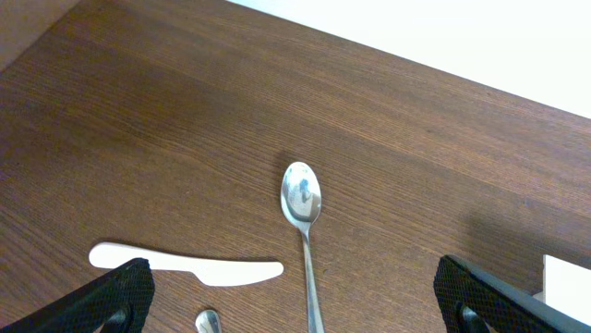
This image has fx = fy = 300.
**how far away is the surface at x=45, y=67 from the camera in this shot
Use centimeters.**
37.2 cm

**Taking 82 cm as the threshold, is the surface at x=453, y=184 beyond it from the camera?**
no

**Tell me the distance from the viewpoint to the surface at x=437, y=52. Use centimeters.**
38.9 cm

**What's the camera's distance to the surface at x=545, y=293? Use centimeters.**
23.4 cm

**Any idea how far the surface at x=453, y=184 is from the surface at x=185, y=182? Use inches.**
11.5 in

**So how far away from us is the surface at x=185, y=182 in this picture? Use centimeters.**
31.5 cm

